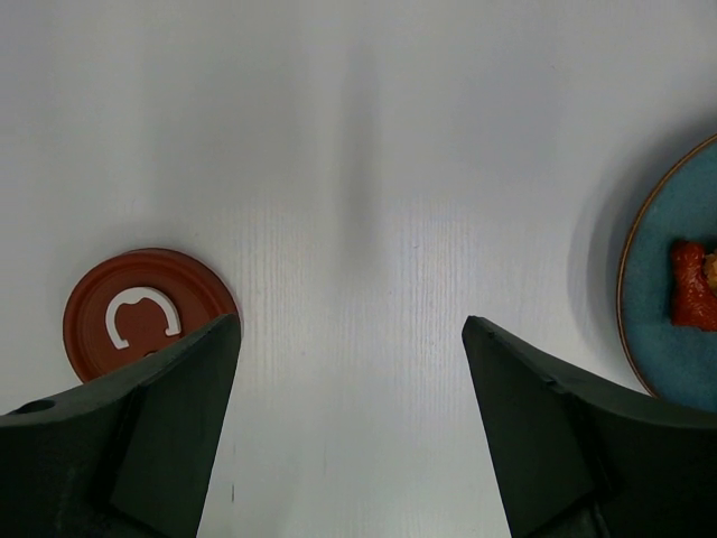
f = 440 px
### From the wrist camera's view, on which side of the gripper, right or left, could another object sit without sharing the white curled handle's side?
Right

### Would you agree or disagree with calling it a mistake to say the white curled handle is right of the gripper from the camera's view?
Agree

